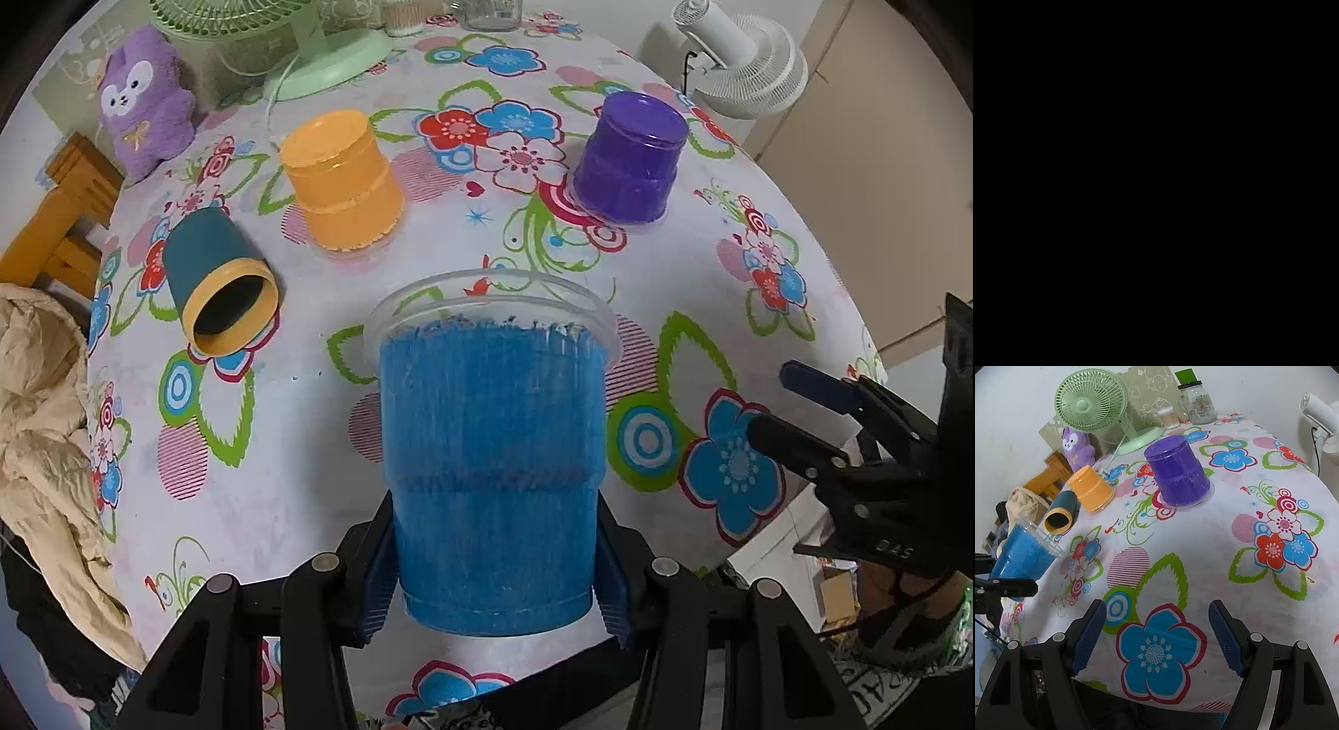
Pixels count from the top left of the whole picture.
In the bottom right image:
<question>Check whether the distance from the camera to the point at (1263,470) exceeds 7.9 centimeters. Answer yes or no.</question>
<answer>Yes.</answer>
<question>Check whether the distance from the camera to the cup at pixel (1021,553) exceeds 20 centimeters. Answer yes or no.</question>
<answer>No.</answer>
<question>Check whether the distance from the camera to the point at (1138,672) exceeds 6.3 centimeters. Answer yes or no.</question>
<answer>Yes.</answer>
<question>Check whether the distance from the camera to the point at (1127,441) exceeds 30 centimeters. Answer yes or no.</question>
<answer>Yes.</answer>
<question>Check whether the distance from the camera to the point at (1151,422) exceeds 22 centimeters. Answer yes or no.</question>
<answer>Yes.</answer>
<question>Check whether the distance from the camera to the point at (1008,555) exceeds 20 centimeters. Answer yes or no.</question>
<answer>No.</answer>
